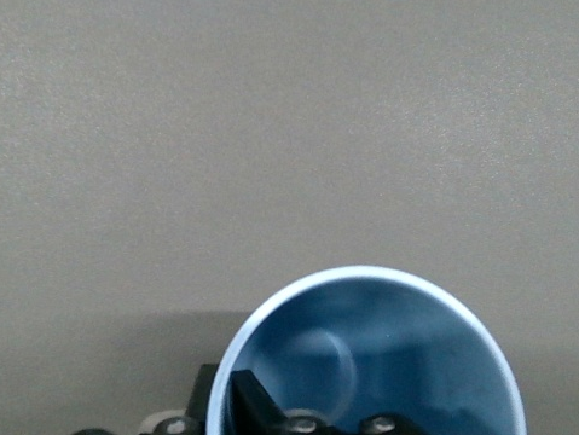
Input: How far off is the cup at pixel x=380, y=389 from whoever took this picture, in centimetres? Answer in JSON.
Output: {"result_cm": 18.4}
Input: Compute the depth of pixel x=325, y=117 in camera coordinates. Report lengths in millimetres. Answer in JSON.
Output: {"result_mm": 222}
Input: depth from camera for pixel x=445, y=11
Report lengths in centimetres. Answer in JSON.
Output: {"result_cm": 23.4}
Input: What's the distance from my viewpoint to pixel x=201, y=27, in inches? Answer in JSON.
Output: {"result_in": 8.4}
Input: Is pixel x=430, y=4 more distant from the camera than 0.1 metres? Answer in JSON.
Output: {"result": true}
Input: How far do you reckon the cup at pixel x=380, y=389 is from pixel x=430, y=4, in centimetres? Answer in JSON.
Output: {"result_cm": 18.0}
